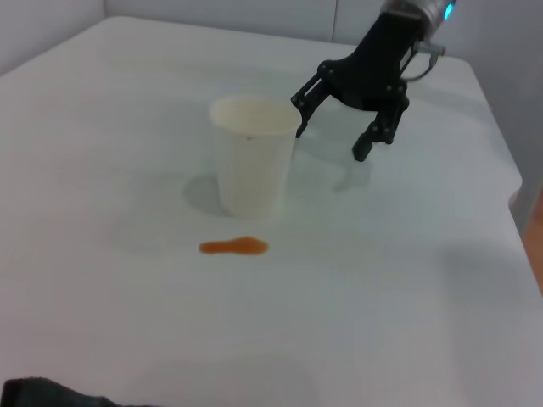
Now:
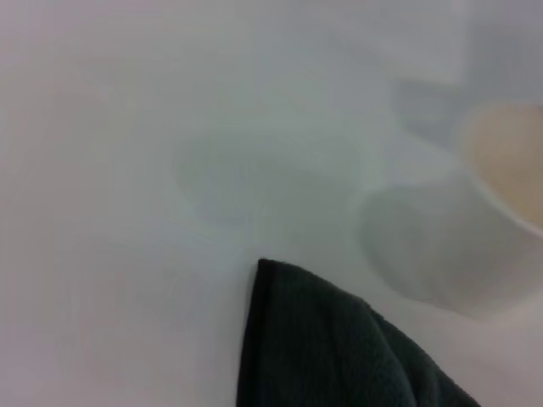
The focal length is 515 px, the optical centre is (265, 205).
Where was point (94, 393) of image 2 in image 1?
[33, 269]
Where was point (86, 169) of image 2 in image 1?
[21, 184]
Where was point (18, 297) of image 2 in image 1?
out of view
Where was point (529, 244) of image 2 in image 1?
[258, 149]
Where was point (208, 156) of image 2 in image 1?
[100, 172]
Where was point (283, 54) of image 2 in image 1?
[148, 126]
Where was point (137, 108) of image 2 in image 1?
[53, 156]
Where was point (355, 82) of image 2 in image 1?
[194, 134]
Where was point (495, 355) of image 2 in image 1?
[276, 233]
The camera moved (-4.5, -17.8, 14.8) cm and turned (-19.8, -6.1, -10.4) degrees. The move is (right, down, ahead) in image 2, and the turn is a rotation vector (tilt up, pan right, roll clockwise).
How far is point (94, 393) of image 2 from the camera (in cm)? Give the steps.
In image 1: (33, 269)
Lens distortion: small
Without the rotation = (33, 269) rotated by (19.8, 6.1, 10.4) degrees = (99, 52)
Parallax in y = 52 - 393 = -341 px
Pixels from centre = 52 - 205 = -153 px
Depth = (focal length * move down - pixels from centre * move ahead) / parallax = (515 * (-17.8) - (-153) * 14.8) / (-341) = (-9167 - (-2264.4)) / (-341) = -6902.6 / (-341) = 20.2 cm
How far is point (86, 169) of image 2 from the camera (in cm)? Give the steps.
In image 1: (21, 184)
Lens distortion: small
Without the rotation = (21, 184) rotated by (19.8, 6.1, 10.4) degrees = (91, -41)
Parallax in y = -41 - 169 = -210 px
Pixels from centre = -41 - 205 = -246 px
Depth = (focal length * move down - pixels from centre * move ahead) / parallax = (515 * (-17.8) - (-246) * 14.8) / (-210) = (-9167 - (-3640.8)) / (-210) = -5526.2 / (-210) = 26.3 cm
